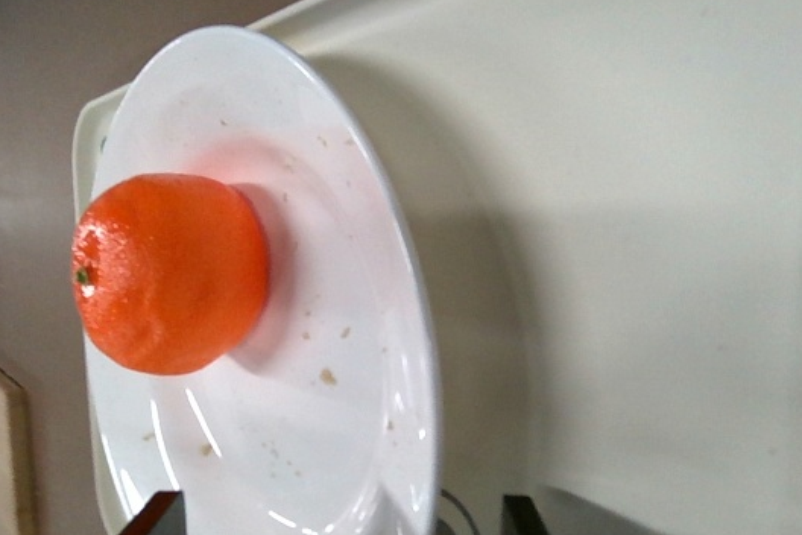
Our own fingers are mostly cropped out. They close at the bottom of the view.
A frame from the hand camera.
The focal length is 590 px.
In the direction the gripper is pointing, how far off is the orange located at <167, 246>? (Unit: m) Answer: Counting only the direction the gripper points, the orange located at <167, 246> is ahead of the jaw tips by 0.031 m.
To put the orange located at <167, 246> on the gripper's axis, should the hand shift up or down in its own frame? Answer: In the end effector's frame, the vertical direction toward the orange located at <167, 246> is up.
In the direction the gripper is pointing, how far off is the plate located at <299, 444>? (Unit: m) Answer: Counting only the direction the gripper points, the plate located at <299, 444> is ahead of the jaw tips by 0.048 m.
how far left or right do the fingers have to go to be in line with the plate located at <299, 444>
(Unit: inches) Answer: Measured left/right from the fingertips, the plate located at <299, 444> sits 0.8 in to the left.
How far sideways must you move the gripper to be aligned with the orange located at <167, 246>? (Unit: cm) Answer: Relative to the jaws, the side-to-side position of the orange located at <167, 246> is 5.8 cm to the left.
